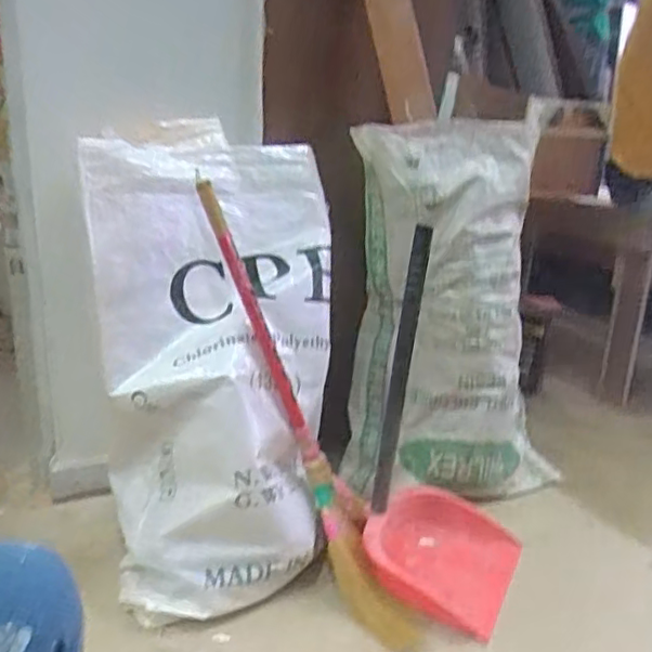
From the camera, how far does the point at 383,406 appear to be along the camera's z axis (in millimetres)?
1368

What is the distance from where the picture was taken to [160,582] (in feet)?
3.35

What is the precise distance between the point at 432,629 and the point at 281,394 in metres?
0.43

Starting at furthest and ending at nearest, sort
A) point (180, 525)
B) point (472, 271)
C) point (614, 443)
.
point (614, 443) → point (472, 271) → point (180, 525)

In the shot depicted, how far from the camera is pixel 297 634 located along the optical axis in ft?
3.30

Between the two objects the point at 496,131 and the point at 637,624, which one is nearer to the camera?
the point at 637,624

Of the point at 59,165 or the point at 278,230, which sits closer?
the point at 59,165

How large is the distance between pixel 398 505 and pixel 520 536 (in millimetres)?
242

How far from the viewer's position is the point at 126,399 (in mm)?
1024

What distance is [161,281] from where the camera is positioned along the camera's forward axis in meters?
1.10

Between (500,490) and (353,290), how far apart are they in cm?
50.9

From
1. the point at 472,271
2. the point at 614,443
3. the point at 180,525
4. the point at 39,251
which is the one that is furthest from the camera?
the point at 614,443

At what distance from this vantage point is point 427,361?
51.63 inches

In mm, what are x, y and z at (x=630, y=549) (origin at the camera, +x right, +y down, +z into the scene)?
(573, 420, 1270)

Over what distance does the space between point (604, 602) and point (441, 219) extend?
74.4 centimetres

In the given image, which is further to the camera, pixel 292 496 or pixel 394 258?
pixel 394 258

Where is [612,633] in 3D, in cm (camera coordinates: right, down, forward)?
(44.8, 48.0, 105.6)

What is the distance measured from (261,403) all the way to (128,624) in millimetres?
386

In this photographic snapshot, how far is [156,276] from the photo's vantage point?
1098 mm

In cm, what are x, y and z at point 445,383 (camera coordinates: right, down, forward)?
(23.5, 11.4, 132.5)

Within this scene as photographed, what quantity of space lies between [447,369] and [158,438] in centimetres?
56.2

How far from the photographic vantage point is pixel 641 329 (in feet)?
6.51

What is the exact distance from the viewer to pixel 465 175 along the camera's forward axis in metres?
1.25
